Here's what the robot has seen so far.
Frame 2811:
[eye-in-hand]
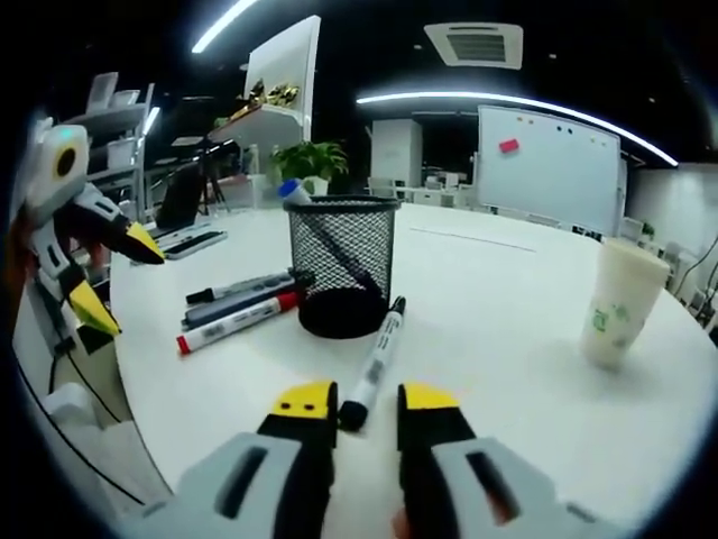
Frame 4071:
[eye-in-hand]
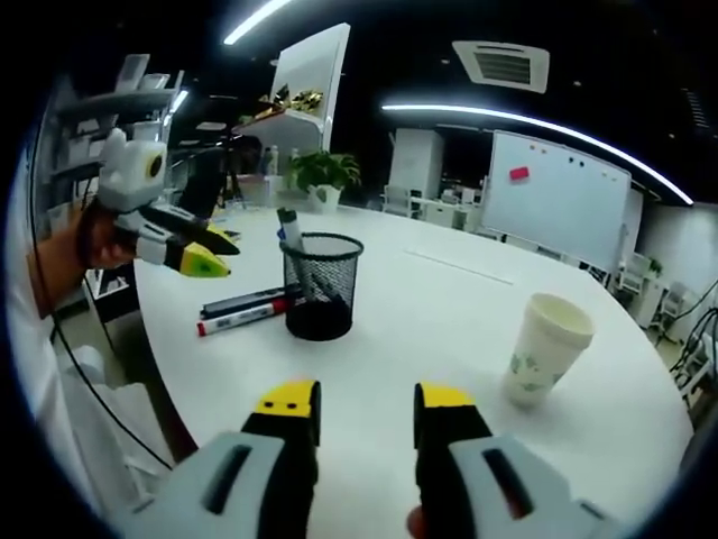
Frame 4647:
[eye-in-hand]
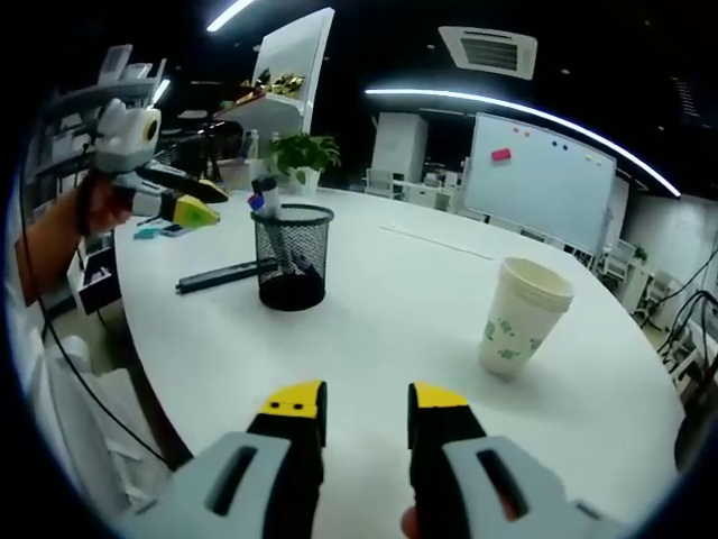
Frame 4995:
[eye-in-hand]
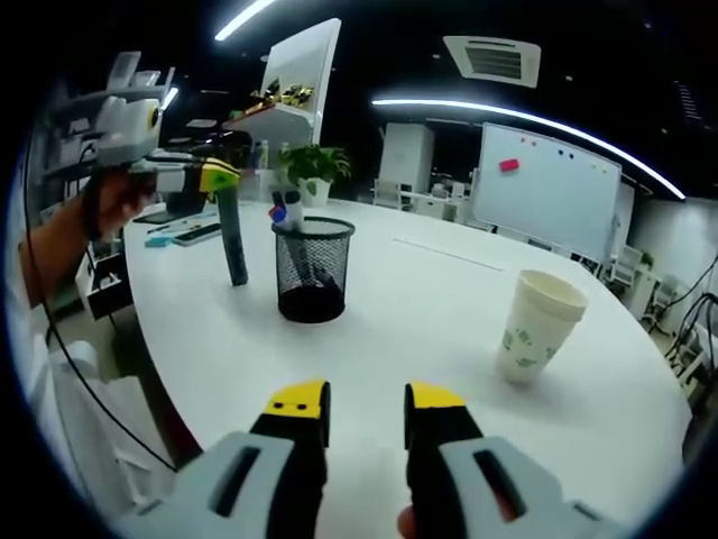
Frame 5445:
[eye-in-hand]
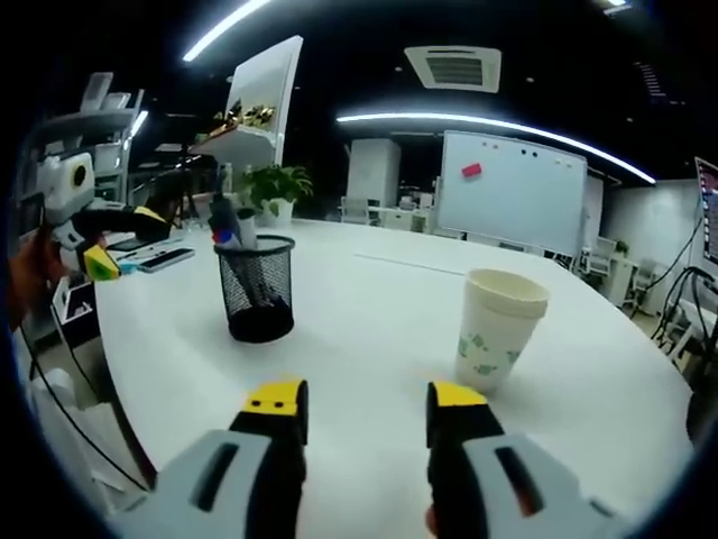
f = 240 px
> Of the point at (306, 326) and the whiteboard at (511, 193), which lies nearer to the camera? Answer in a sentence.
The point at (306, 326) is nearer.
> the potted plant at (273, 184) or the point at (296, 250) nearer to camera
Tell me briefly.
The point at (296, 250), I think.
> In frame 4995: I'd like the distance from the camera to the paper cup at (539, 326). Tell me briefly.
Roughly 14.9 centimetres.
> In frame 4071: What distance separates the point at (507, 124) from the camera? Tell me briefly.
Maybe 366.0 centimetres.
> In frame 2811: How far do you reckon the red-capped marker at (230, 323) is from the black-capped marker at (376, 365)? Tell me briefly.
About 11.9 centimetres.
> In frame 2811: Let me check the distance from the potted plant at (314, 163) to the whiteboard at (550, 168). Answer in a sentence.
That's roughly 118.1 centimetres.
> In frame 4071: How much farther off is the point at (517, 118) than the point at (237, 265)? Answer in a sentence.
That's about 239.0 centimetres.
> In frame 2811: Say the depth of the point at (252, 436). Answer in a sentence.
The camera is 5.3 centimetres from the point at (252, 436).
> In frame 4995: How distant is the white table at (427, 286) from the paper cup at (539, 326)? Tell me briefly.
Roughly 22.1 centimetres.
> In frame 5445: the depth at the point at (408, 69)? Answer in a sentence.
It's roughly 220.2 centimetres from the lens.
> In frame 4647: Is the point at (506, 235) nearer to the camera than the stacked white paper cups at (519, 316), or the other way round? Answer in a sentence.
The stacked white paper cups at (519, 316) are in front.
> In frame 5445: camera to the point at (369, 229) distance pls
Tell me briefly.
About 113.5 centimetres.
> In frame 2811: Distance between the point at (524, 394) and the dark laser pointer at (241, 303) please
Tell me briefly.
Around 23.6 centimetres, point to point.
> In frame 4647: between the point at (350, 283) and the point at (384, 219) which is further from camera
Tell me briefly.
the point at (384, 219)
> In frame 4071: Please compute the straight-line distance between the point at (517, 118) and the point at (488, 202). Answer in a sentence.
I'd say 328.6 centimetres.
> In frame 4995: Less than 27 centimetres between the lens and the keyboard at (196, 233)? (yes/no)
No.
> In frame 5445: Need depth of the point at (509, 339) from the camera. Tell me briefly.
Looks like 14.5 centimetres.
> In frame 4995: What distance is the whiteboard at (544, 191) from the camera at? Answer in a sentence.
That's 96.6 centimetres.
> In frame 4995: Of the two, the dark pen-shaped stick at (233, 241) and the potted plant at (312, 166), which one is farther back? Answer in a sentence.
The more distant is the potted plant.
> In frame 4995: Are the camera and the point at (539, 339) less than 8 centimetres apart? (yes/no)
No.
